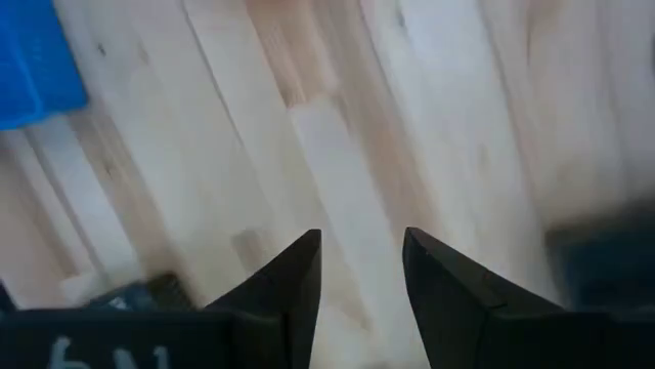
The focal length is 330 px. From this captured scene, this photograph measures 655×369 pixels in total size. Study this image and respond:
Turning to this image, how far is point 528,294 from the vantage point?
0.214 feet

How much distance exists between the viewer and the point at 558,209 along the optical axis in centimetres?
25.5

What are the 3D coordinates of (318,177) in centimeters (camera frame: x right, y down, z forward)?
(-1.0, -0.8, 26.4)

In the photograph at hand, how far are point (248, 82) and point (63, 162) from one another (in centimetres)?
17.5

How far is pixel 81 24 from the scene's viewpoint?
253mm

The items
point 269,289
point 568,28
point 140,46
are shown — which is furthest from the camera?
point 140,46

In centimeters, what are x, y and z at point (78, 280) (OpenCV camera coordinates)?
(-23.2, 8.4, 30.1)

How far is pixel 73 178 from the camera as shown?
28.0 centimetres

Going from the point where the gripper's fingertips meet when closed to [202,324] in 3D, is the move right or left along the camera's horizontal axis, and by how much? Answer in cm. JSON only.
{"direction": "left", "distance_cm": 2.4}

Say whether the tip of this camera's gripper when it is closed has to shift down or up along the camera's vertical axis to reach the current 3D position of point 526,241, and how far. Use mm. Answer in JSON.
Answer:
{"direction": "down", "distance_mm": 24}

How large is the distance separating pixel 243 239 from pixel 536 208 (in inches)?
9.32

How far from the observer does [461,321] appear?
0.07 meters

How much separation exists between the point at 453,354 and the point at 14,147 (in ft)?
1.20

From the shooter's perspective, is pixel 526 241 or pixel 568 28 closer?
pixel 568 28

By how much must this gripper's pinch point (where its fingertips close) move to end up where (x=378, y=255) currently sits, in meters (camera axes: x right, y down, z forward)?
(0.028, 0.037, 0.165)

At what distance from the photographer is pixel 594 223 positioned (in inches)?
10.03

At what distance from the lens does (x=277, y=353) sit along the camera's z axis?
5.2 centimetres

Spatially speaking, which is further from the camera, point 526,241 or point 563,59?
point 526,241

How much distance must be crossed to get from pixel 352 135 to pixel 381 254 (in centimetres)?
10.0

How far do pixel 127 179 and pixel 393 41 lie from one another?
240 mm

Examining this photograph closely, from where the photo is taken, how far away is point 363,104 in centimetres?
25.0

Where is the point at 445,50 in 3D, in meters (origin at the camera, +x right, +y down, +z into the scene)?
(0.082, -0.099, 0.237)

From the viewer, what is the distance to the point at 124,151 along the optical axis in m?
0.27

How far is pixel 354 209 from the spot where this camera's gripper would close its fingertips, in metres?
0.16

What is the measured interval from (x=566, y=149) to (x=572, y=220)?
57 mm

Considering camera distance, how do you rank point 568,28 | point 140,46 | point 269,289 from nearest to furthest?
point 269,289
point 568,28
point 140,46

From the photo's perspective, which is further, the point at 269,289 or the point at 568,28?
the point at 568,28
